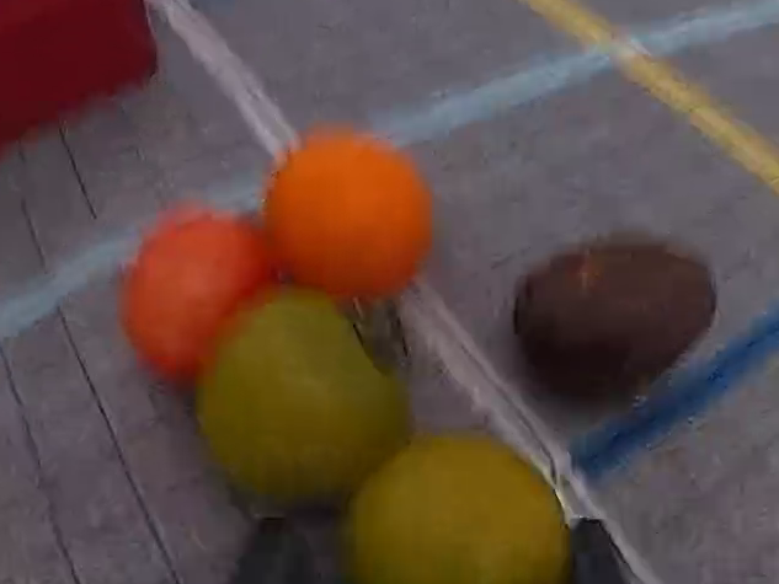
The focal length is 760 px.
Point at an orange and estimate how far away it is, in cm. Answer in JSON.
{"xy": [346, 213], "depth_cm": 14.1}
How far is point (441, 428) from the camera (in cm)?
14.6
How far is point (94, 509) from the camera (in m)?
0.133
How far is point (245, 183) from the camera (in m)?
0.184
